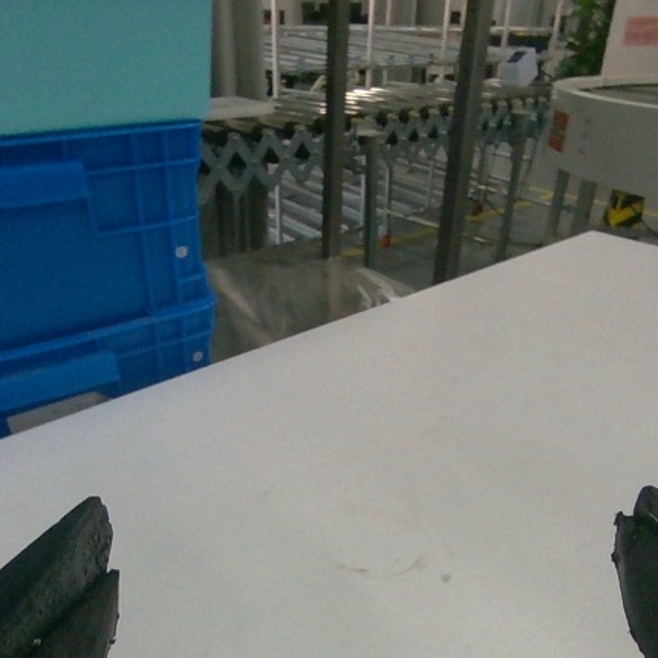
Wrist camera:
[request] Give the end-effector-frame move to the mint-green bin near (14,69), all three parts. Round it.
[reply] 0.21 meters left, 0.04 meters up and 0.38 meters forward
